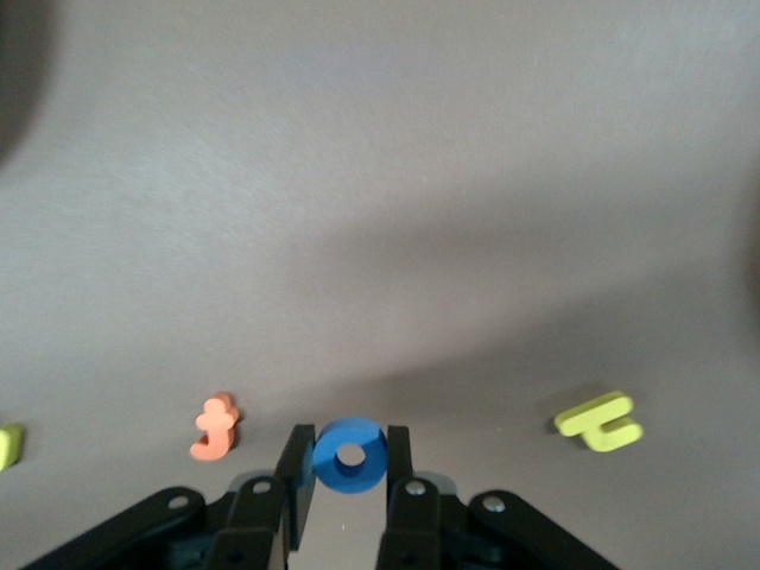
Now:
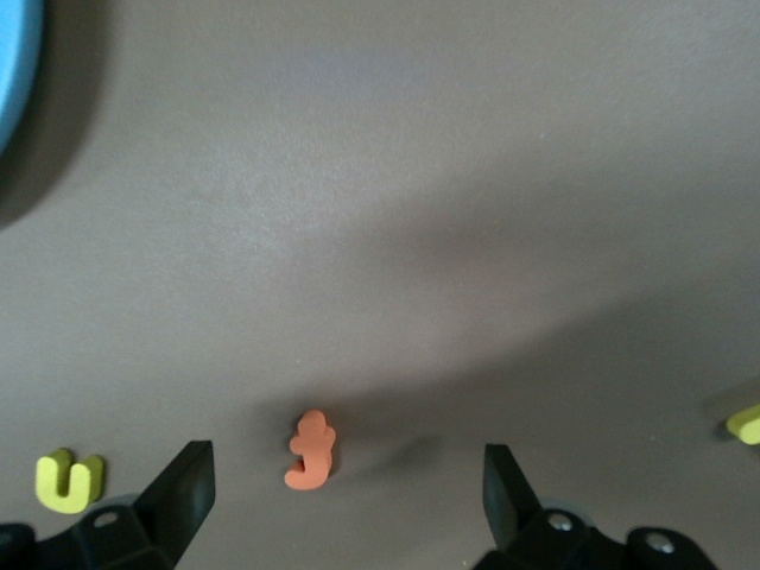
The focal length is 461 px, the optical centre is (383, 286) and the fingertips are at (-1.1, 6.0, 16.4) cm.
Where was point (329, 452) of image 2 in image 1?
[231, 430]
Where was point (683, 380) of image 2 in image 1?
[525, 383]
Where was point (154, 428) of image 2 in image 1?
[74, 401]
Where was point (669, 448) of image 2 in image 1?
[509, 437]
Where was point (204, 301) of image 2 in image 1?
[128, 291]
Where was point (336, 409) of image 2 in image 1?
[242, 393]
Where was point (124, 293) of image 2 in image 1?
[51, 280]
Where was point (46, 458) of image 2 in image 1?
out of view
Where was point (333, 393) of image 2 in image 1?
[239, 379]
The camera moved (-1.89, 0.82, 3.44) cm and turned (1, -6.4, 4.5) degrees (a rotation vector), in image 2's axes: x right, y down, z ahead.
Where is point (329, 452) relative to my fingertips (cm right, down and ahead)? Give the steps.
Same point in image 1: (231, 430)
Lens distortion: small
With the camera's turn undone = (231, 430) rotated by (-1, 6.4, -4.5) degrees = (297, 444)
Parallax in x = 297 − 329 = -32 px
Pixels from centre = 297 − 383 = -86 px
Depth = (focal length × move right − pixels from centre × move ahead) ÷ parallax = (461 × (-1.89) − (-86) × 3.44) ÷ (-32) = (-871.29 − (-295.84)) ÷ (-32) = -575.45 ÷ (-32) = 18.0 cm
Right of the camera = (x − centre x) × depth ÷ focal length = (329 − 383) × 18.0 ÷ 461 = -2.1 cm
Down from the camera = (y − centre y) × depth ÷ focal length = (452 − 286) × 18.0 ÷ 461 = 6.5 cm
Offset = (right, down, depth) − fingertips = (-2.1, 6.5, 18.0) − (-1.1, 6.0, 16.4) = (-1.0, 0.5, 1.6) cm
Between the fingers? no
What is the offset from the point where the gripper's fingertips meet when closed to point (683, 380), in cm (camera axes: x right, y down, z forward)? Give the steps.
Same point in image 1: (525, 383)
Lens distortion: small
With the camera's turn undone = (525, 383) rotated by (-1, 6.4, -4.5) degrees = (592, 382)
Parallax in x = 592 − 683 = -91 px
Pixels from centre = 592 − 383 = 209 px
Depth = (focal length × move right − pixels from centre × move ahead) ÷ parallax = (461 × (-1.89) − 209 × 3.44) ÷ (-91) = (-871.29 − 718.96) ÷ (-91) = -1590.25 ÷ (-91) = 17.5 cm
Right of the camera = (x − centre x) × depth ÷ focal length = (683 − 383) × 17.5 ÷ 461 = 11.4 cm
Down from the camera = (y − centre y) × depth ÷ focal length = (380 − 286) × 17.5 ÷ 461 = 3.6 cm
Offset = (right, down, depth) − fingertips = (11.4, 3.6, 17.5) − (-1.1, 6.0, 16.4) = (12.5, -2.4, 1.1) cm
Between the fingers? no
